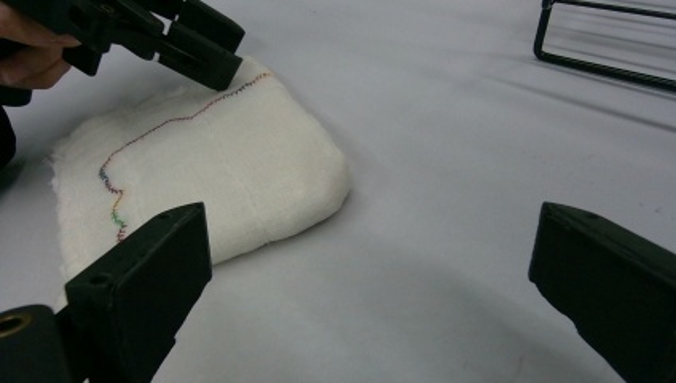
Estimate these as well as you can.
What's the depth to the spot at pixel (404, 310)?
around 0.130 metres
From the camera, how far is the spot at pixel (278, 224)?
around 0.156 metres
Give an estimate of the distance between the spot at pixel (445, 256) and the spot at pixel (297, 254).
around 0.063 metres
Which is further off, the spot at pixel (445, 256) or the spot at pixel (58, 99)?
the spot at pixel (58, 99)
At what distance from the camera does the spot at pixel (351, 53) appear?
around 0.232 metres
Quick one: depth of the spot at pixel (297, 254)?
around 0.153 metres
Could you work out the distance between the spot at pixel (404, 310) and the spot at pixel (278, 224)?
around 0.065 metres
